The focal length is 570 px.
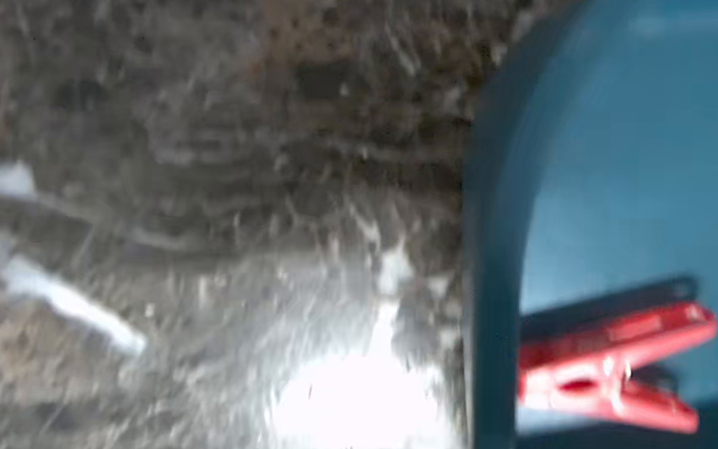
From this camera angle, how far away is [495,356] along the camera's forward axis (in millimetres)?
72

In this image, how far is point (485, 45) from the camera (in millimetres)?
125

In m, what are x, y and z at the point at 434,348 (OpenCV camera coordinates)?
(0.020, 0.029, 0.146)

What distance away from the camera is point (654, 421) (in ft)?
0.454

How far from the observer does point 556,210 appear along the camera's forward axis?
5.21 inches

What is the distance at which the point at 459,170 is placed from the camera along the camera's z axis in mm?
133

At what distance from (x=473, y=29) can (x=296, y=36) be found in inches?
1.50

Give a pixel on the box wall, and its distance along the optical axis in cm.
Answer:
(495, 320), 7.1 cm

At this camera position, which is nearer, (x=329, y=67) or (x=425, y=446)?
(x=329, y=67)

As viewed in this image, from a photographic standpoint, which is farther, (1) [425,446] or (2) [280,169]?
(1) [425,446]

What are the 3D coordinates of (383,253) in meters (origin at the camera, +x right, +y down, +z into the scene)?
(0.007, 0.006, 0.138)

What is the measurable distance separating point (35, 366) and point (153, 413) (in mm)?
25

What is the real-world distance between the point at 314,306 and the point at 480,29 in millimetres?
72

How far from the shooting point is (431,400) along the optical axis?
150 mm

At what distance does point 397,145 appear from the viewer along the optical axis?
13.1 cm

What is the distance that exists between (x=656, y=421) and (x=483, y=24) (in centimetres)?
10.5

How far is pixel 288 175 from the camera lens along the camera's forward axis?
5.21 inches
